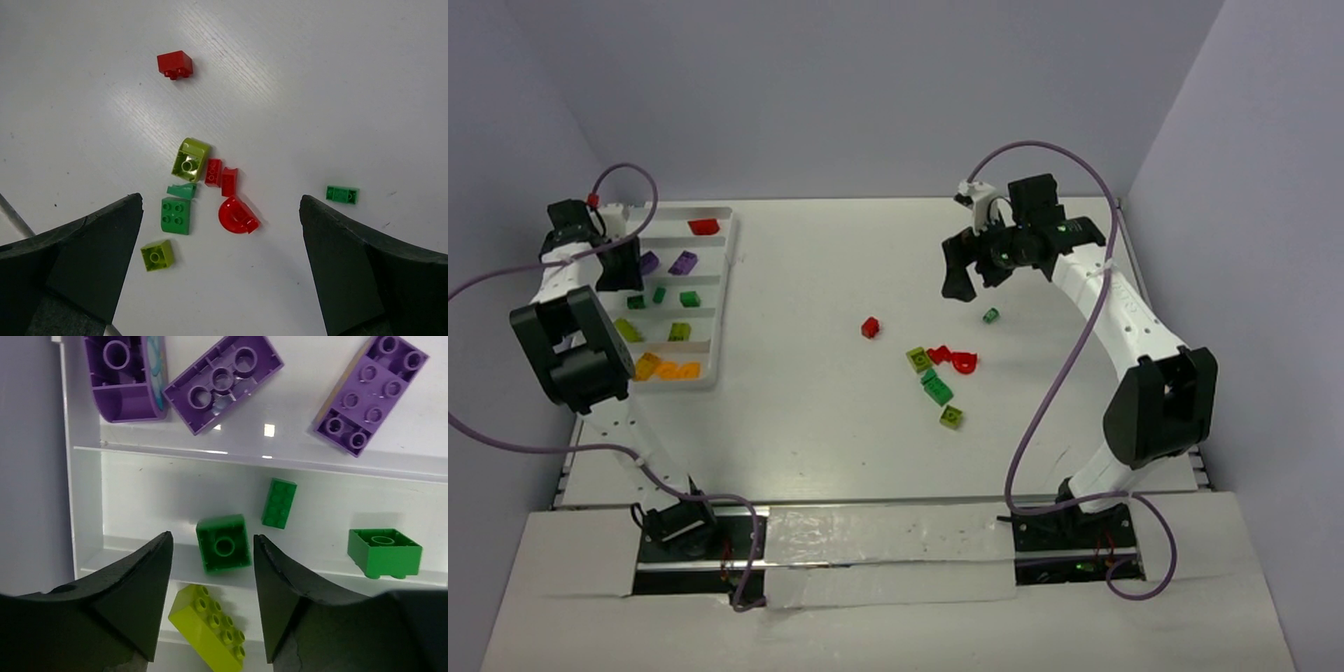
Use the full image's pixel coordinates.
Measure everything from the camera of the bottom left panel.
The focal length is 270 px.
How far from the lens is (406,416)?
0.563 ft

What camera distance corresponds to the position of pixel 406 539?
174mm

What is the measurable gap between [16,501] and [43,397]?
59 millimetres

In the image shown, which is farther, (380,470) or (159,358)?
(380,470)

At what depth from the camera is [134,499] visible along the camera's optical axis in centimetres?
19.8

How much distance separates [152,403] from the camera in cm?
14.1

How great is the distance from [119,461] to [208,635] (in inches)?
5.37

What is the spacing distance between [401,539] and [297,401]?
0.373 feet

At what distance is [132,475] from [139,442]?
24 millimetres

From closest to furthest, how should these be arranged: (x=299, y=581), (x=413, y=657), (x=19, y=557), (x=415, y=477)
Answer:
(x=413, y=657), (x=299, y=581), (x=19, y=557), (x=415, y=477)

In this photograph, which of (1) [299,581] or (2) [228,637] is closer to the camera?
(1) [299,581]

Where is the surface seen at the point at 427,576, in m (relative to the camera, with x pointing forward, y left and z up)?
(0.199, -0.150, -0.052)

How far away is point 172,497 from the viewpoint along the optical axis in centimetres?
19.6

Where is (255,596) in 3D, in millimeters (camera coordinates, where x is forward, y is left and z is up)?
(213, -26, -71)

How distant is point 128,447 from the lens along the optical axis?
7.35 inches

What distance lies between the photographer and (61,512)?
177 millimetres

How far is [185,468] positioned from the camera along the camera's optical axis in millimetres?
190
